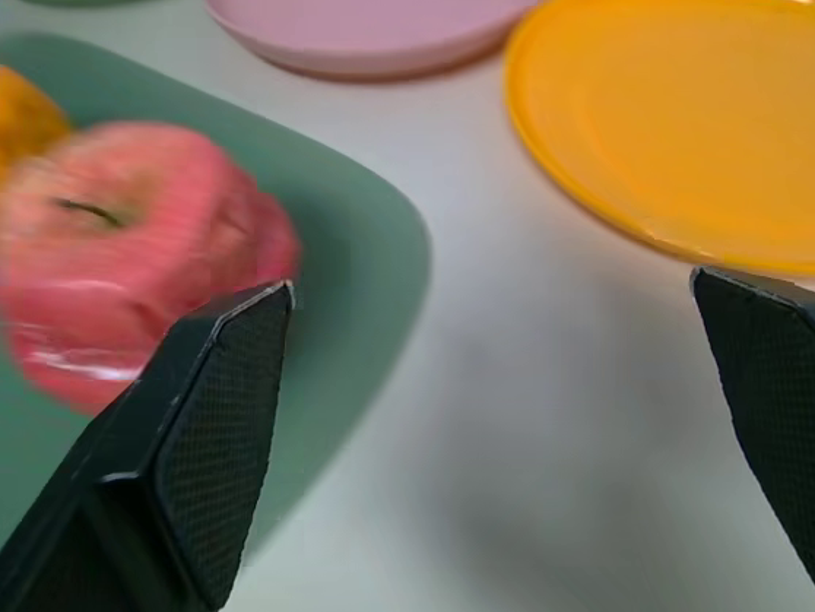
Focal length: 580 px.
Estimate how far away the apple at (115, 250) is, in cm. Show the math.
Actual span ≈ 6.7 cm
Opposite edges: (4, 328), (237, 166)
Span in the image = √((237 − 4)² + (328 − 166)²) = 284 px
Distance = focal length × actual span ÷ span in the image = 580 × 6.7 ÷ 284 = 13.7 cm
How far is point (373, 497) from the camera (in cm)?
15.8
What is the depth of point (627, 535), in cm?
14.4
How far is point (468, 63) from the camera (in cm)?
28.0
